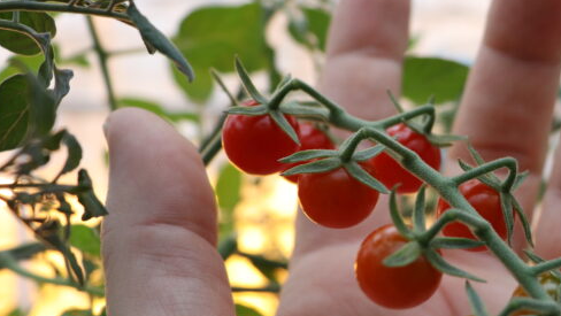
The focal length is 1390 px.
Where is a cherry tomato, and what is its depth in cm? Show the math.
Location: (392, 277)
Edges: (362, 245), (425, 300)
Apparent size = √((425 − 362)² + (300 − 245)²) = 84 px
Physical size ≈ 1.4 cm
Depth = focal length × physical size / apparent size = 1390 × 1.4 / 84 = 23.2 cm
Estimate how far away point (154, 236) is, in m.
0.274
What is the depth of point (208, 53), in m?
0.347
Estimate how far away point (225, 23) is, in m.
0.344
